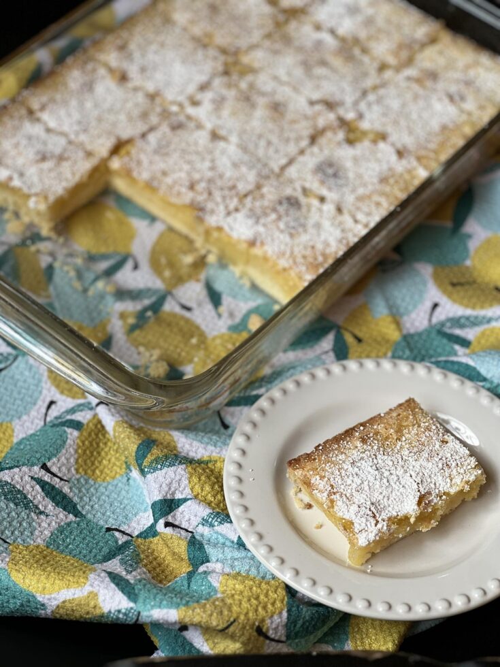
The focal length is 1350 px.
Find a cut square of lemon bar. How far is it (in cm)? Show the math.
Location: (387, 477)
Opposite edges: (307, 496), (474, 458)
Size in pixels = sqrt((474 - 307)**2 + (496 - 458)**2) = 171 px
Real size ~ 8.6 cm
Depth = focal length * real size / size in pixels = 1350 * 8.6 / 171 = 67.9 cm
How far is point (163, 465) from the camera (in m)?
0.712
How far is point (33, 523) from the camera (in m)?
0.700
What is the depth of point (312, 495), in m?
0.679
